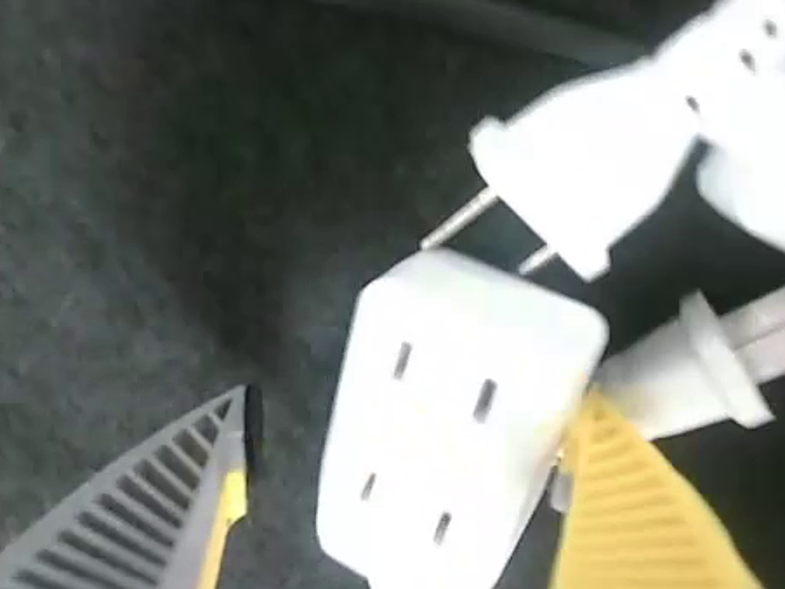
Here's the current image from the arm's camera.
<question>Where along the depth axis is the white two-prong plug, counting from the camera, in millimetres? Tell me briefly.</question>
<answer>103 millimetres or so.</answer>
<question>What distance is the white outlet block from the camera at, in millimetres? Tell me briefly.</question>
<answer>Its depth is about 115 millimetres.</answer>
<question>What would you say the width of the white outlet block is, in millimetres? Tell me briefly.</question>
<answer>Approximately 33 millimetres.</answer>
<question>I need the length of the white outlet block. (Unit: millimetres) Tell me briefly.</question>
<answer>Roughly 55 millimetres.</answer>
